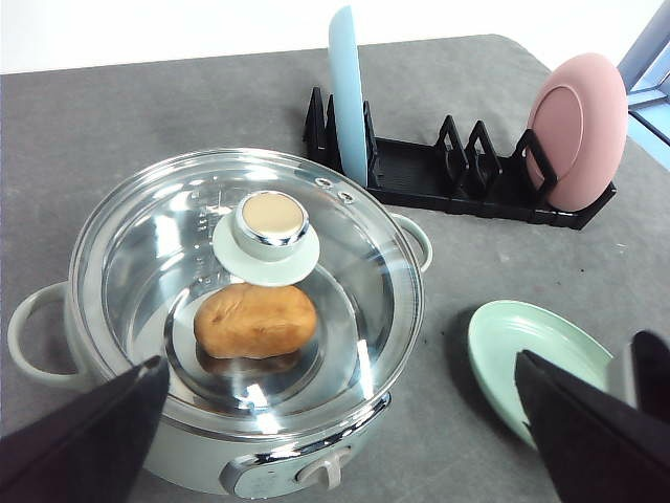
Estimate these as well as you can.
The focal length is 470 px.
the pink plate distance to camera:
56.6 cm.
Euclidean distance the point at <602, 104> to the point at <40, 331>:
61.3 cm.
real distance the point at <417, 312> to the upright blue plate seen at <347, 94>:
23.8 cm.
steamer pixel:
<397, 346>
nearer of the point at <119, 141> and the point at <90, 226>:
The point at <90, 226>.
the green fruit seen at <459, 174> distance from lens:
No green fruit in this image.
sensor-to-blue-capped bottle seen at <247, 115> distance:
No blue-capped bottle visible.
